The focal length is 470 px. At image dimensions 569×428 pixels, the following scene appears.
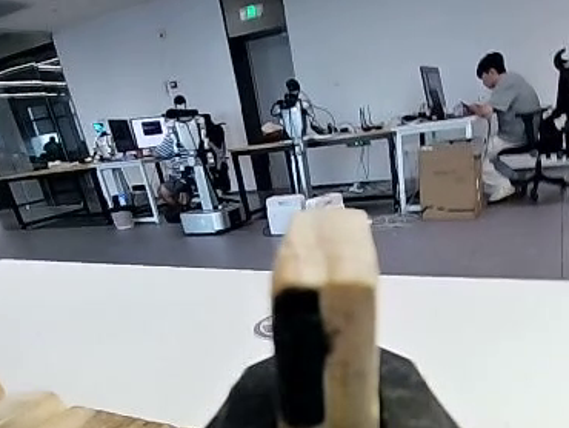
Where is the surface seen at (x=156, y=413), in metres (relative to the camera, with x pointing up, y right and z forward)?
(-0.096, -0.063, 0.223)

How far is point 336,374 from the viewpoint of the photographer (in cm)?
5.6

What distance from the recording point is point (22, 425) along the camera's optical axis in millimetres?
237

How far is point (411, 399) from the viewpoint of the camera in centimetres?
6.3

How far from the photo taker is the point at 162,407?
22.6 centimetres

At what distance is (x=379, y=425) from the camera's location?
0.196 ft

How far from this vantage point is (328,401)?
56 millimetres

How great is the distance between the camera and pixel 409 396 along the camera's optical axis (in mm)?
64

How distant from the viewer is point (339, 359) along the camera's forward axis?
56mm

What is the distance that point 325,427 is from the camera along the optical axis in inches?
2.24
